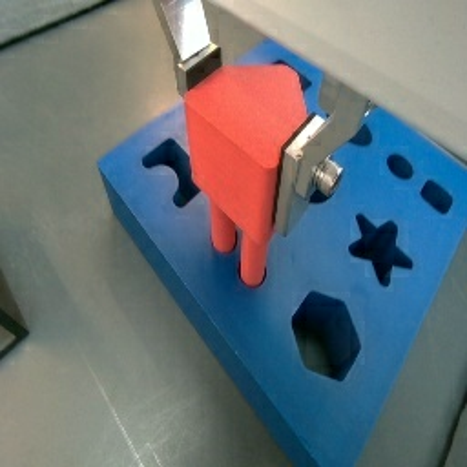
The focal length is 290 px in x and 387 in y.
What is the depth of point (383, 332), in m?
0.18
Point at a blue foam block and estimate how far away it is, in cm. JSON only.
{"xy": [316, 416], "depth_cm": 15.7}
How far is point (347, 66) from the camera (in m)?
0.07
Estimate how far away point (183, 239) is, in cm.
19.9
